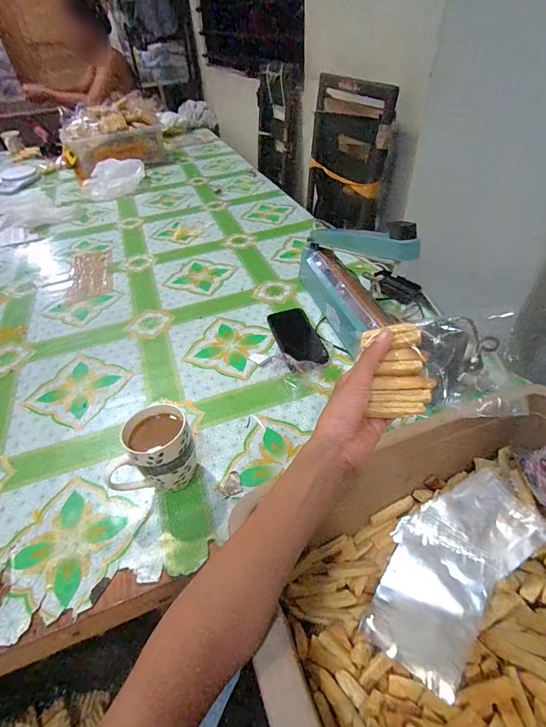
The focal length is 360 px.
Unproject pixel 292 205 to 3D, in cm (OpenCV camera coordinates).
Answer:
(6.5, -53.4, 122.3)

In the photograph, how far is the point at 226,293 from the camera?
0.865 meters

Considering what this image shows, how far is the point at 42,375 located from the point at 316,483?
640mm

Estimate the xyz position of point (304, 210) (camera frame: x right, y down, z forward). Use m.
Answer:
(0.102, -0.501, 1.184)

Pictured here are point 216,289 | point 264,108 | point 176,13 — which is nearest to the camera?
point 216,289

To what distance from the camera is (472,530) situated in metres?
0.449

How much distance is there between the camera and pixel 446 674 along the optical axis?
0.366 m

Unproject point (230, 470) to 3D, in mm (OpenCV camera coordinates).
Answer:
(-60, 153, 514)

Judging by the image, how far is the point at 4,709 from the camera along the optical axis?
0.743 metres

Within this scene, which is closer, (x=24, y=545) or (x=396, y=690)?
(x=396, y=690)

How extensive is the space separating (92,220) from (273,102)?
0.793 m

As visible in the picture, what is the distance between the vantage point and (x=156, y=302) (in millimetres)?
858

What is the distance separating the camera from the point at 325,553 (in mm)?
469

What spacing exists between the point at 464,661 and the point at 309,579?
0.177m

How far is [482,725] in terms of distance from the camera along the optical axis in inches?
13.43

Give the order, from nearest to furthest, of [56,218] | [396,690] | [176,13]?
[396,690] < [56,218] < [176,13]

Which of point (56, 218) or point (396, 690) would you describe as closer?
point (396, 690)

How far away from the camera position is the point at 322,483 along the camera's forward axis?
30.2 cm

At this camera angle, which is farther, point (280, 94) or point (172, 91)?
point (172, 91)

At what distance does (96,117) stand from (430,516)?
180.9cm

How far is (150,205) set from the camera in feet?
4.296

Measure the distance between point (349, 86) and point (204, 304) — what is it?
2.184 ft

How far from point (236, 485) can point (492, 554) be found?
322 millimetres
